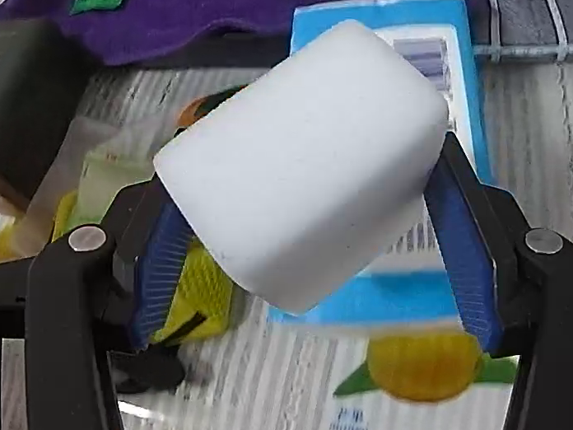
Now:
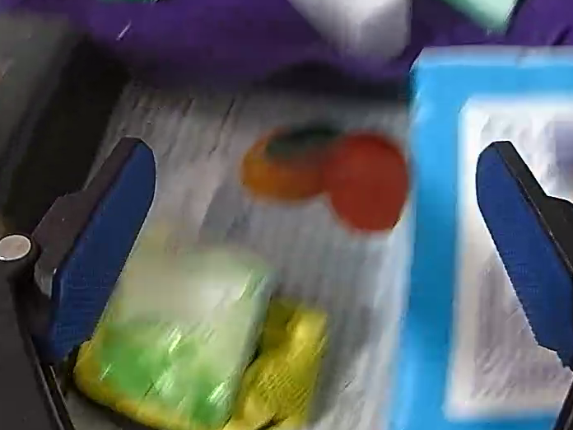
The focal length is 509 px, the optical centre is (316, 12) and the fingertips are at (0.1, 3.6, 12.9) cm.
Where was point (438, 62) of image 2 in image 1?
[307, 10]
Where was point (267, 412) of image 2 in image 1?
[192, 308]
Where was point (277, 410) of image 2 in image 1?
[200, 306]
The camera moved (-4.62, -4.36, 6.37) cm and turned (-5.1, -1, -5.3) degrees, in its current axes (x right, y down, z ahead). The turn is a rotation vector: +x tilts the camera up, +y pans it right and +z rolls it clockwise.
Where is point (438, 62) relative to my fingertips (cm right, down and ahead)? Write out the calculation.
Match in image 1: (307, 10)
Lens distortion: small
Without the rotation = (307, 10) rotated by (5.1, 1, 5.3) degrees = (318, -36)
Shift in x = 318 - 438 = -120 px
Pixels from centre = 318 - 316 = 2 px
Depth = (focal length × move right - pixels from centre × move ahead) / shift = (509 × (-4.62) - 2 × 6.37) / (-120) = (-2351.58 - 12.74) / (-120) = -2364.32 / (-120) = 19.7 cm
Right of the camera = (x - centre x) × depth / focal length = (438 - 316) × 19.7 / 509 = 4.7 cm
Down from the camera = (y - centre y) × depth / focal length = (62 - 12) × 19.7 / 509 = 1.9 cm
Offset = (right, down, depth) - fingertips = (4.7, 1.9, 19.7) - (0.1, 3.6, 12.9) = (4.6, -1.7, 6.8) cm
Would closing now pinch that exact spot? no
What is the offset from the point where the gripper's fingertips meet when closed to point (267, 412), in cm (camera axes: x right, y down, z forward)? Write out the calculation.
Match in image 1: (192, 308)
Lens distortion: too large to triangulate
Depth ≈ 15.2 cm
Right of the camera ≈ -1.9 cm
Down from the camera ≈ 15.5 cm
Offset = (right, down, depth) - fingertips = (-1.9, 15.5, 15.2) - (0.1, 3.6, 12.9) = (-2.0, 11.9, 2.3) cm
Would closing now pinch that exact spot? no
